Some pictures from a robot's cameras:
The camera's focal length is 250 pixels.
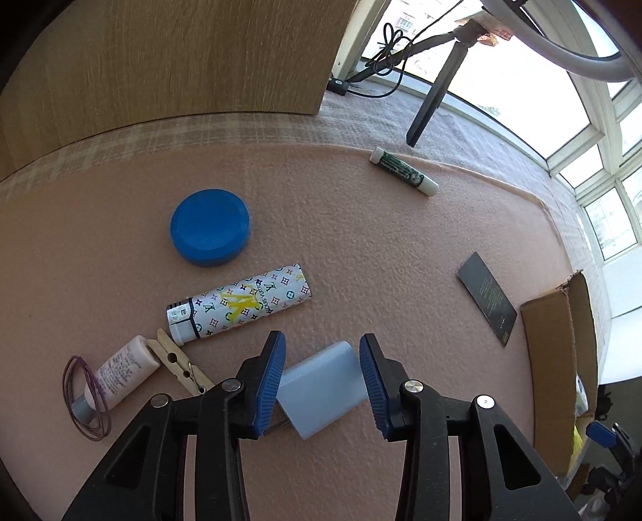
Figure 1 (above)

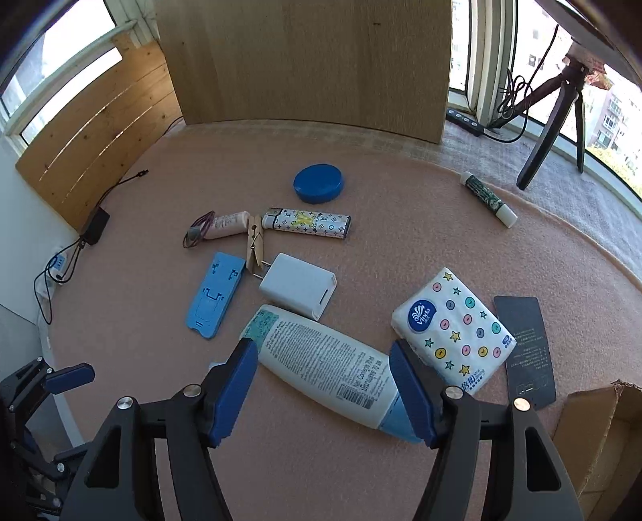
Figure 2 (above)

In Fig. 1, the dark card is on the right.
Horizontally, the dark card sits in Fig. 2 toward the right.
